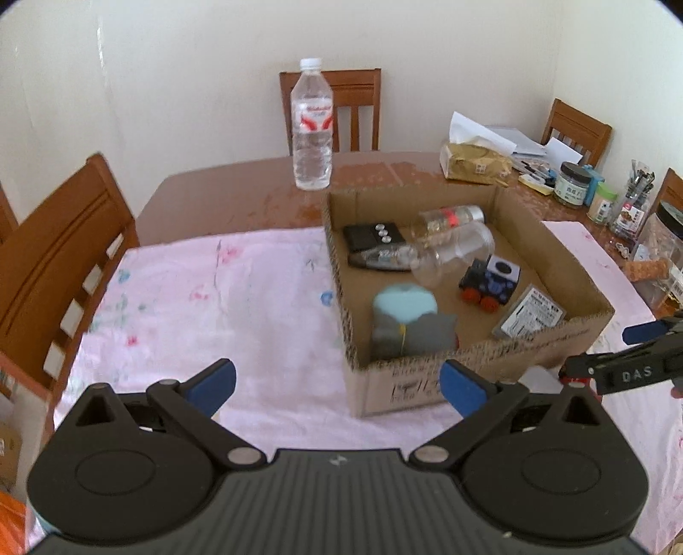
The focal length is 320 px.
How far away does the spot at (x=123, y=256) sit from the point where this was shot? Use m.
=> 0.390
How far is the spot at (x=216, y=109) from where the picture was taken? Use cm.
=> 104.1
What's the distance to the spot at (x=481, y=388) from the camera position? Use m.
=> 0.097
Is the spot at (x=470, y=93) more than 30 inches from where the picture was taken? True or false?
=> True.
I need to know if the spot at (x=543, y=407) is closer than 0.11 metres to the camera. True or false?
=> True.
